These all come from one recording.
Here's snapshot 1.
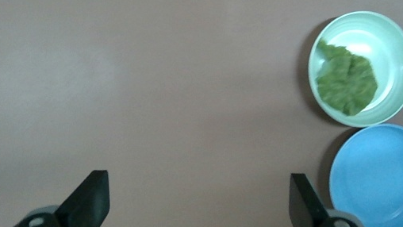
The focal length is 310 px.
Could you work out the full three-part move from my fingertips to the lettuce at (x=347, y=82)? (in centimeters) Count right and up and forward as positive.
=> +23.4, +1.2, +37.2
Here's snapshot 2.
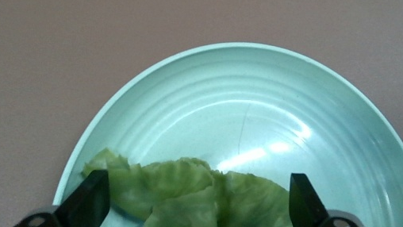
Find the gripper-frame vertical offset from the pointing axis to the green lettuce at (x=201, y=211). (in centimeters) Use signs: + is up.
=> -0.4
